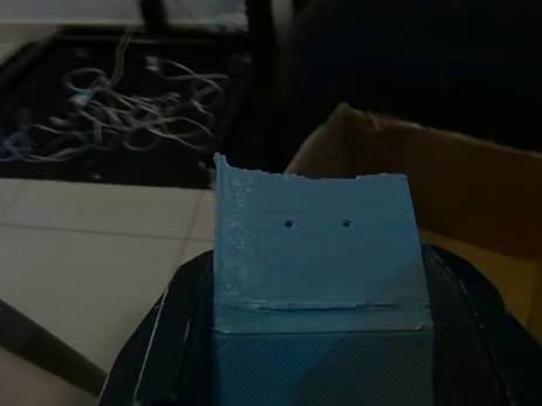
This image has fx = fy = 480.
camera-to-blue block near (315, 272) distance = 0.087 m
the surface at (302, 384) distance from viewpoint = 0.083 m
distance camera to the surface at (130, 352) = 0.075 m
the surface at (365, 265) distance from viewpoint = 0.089 m
more distant: the surface at (348, 190) or the surface at (179, 320) = The surface at (348, 190)
camera depth of the surface at (438, 398) = 0.084 m
the surface at (185, 364) observed depth = 0.069 m
